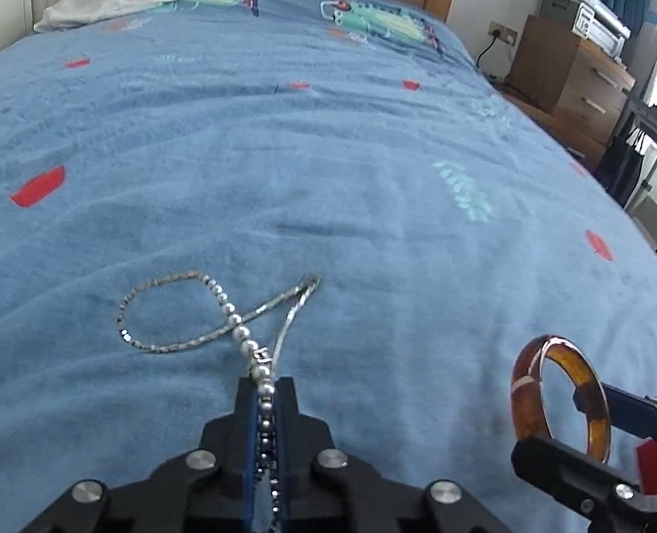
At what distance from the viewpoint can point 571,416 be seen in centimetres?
17.4

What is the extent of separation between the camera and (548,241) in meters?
0.309

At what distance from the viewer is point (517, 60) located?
57.85 inches

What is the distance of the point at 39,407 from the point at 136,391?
4.5cm

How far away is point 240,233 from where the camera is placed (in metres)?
0.202

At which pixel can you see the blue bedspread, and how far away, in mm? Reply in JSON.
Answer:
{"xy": [271, 158], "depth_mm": 271}

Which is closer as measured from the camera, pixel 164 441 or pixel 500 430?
pixel 164 441

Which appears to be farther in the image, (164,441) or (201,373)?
(201,373)

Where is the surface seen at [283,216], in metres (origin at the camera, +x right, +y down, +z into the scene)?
(-0.027, -0.031, 0.223)

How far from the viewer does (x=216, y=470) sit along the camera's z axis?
7.0cm

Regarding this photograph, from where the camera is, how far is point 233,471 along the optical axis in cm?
7.0

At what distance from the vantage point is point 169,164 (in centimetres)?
23.7

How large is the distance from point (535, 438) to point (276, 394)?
9.5 centimetres

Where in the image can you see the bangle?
(595,416)

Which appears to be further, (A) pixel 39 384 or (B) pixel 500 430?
(B) pixel 500 430

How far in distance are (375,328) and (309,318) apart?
3.4 cm

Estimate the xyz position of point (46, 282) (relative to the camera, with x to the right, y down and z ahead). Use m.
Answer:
(-0.141, 0.006, 0.146)

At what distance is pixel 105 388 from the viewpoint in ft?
0.407

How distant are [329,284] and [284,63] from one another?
0.442 metres
